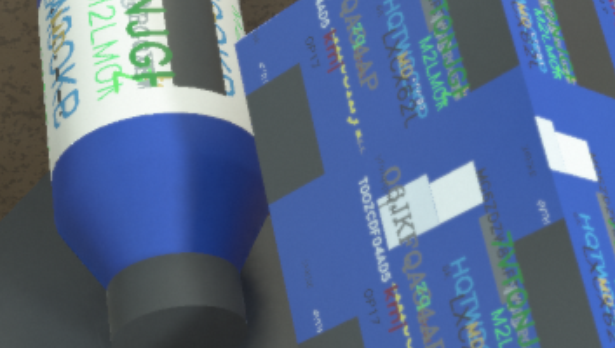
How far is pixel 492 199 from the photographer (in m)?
0.25

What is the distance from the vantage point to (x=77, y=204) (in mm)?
323

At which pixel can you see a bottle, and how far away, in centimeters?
(150, 126), 32.0 centimeters

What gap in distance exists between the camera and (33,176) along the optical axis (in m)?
0.46

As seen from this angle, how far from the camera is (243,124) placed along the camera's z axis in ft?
1.09
